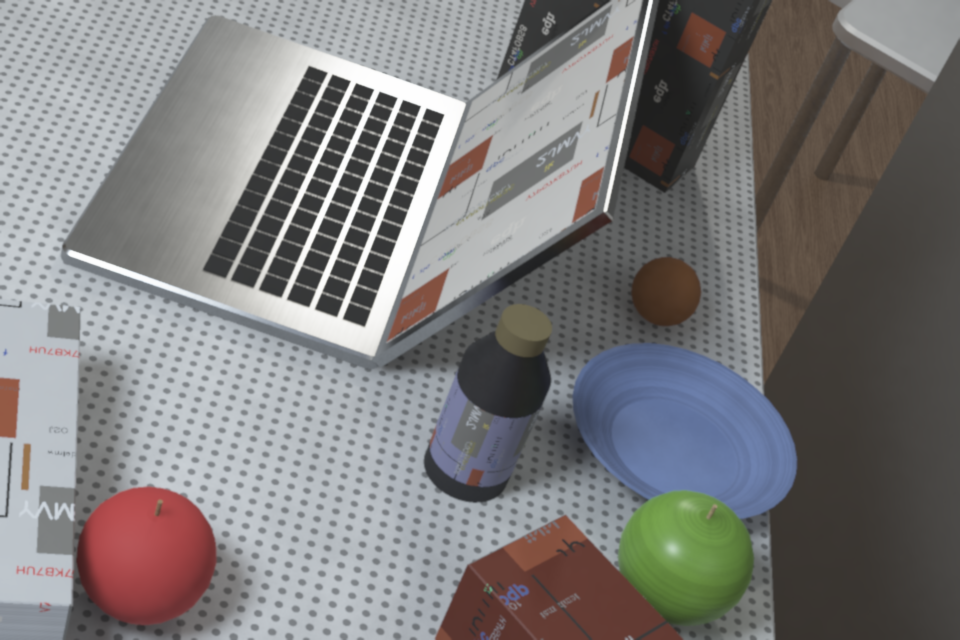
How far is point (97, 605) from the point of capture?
86.1cm

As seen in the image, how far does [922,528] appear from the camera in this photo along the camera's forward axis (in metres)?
1.70

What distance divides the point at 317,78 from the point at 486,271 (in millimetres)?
315

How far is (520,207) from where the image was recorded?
1.06 m

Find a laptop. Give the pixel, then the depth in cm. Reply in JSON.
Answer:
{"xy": [362, 184], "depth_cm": 119.2}

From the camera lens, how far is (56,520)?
0.84 m

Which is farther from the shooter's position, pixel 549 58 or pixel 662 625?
pixel 549 58

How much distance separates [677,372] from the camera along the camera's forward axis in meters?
1.13

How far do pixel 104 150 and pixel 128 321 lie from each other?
0.556ft

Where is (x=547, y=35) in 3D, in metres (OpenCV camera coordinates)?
(0.053, -0.222, 1.304)

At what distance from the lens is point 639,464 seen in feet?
3.52

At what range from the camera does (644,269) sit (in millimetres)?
1170

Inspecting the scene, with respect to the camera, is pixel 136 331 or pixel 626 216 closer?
pixel 136 331

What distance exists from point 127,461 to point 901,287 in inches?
48.01

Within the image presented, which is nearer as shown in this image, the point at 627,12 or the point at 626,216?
the point at 627,12

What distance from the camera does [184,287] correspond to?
106.1 cm

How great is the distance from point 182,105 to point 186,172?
76 millimetres

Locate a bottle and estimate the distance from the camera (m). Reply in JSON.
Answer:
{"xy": [491, 408], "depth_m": 0.960}

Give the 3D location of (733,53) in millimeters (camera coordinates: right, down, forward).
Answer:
(188, -197, 1239)
